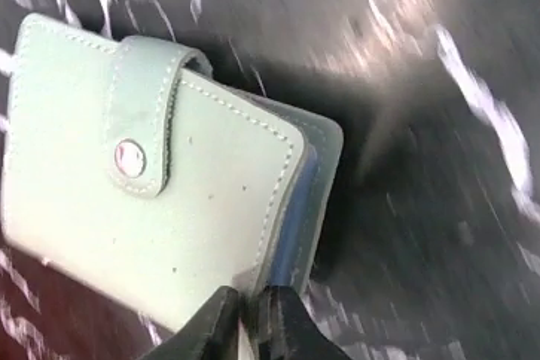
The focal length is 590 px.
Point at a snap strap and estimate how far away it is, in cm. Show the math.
Position in the image: (149, 63)
Edge pixels: (115, 180), (171, 44)
Apparent size = sqrt((171 - 115)^2 + (180 - 44)^2) = 147 px
True size: about 3.7 cm
Distance from the camera = focal length * true size / apparent size = 590 * 3.7 / 147 = 14.9 cm
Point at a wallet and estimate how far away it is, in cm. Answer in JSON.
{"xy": [165, 185], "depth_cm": 14.8}
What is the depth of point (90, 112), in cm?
15.3
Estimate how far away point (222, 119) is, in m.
0.138
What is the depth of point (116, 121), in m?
0.147
